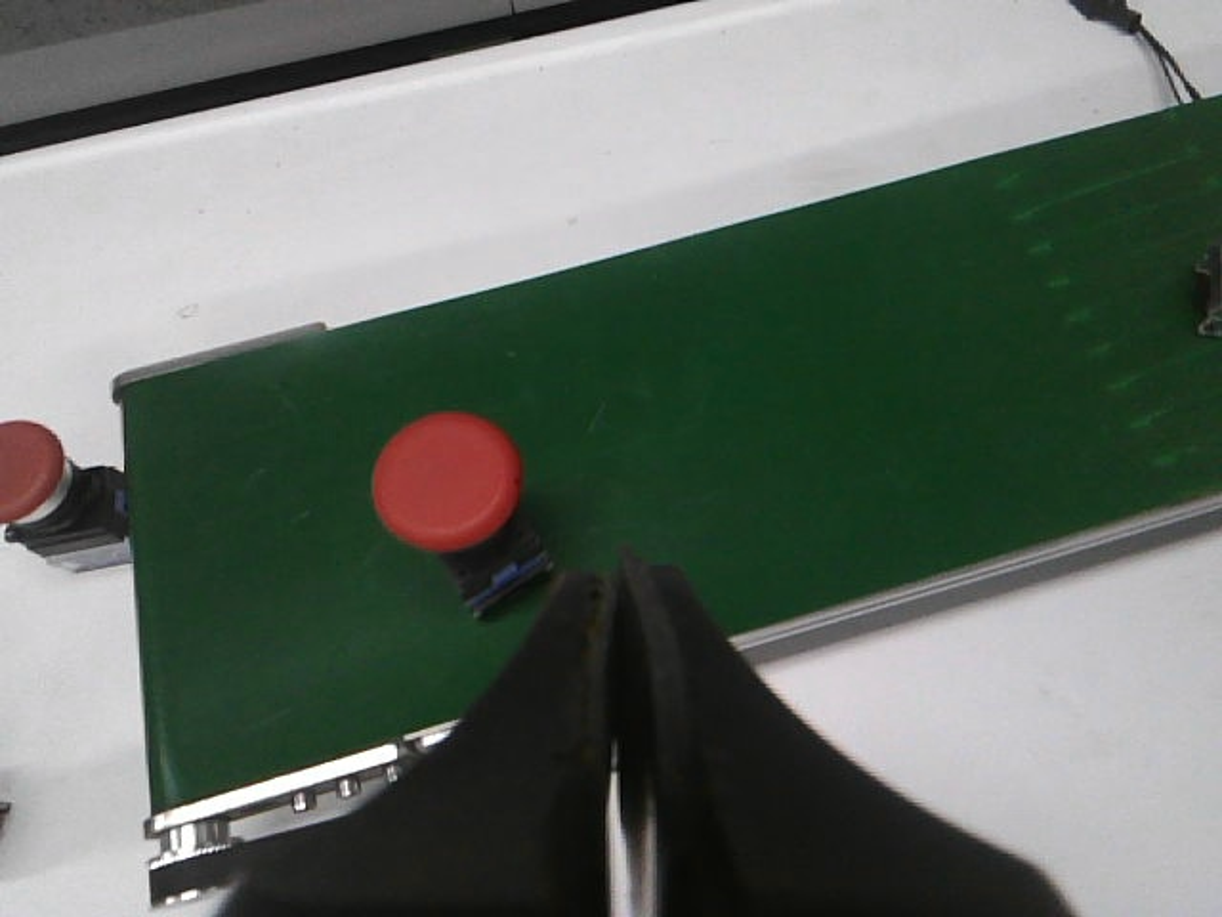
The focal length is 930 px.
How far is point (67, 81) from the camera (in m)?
0.447
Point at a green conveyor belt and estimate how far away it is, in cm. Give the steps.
Location: (875, 390)
Edges: (633, 254), (735, 632)
Apparent size = √((735 - 633)² + (632 - 254)²) = 392 px
True size ≈ 14.2 cm
Distance = focal length × true size / apparent size = 930 × 14.2 / 392 = 33.7 cm
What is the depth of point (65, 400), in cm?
41.0
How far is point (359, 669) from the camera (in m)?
0.294
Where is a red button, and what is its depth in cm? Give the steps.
Location: (447, 472)
Edges: (373, 482), (520, 482)
Apparent size = 520 - 373 = 147 px
True size ≈ 4.1 cm
Distance = focal length × true size / apparent size = 930 × 4.1 / 147 = 25.9 cm
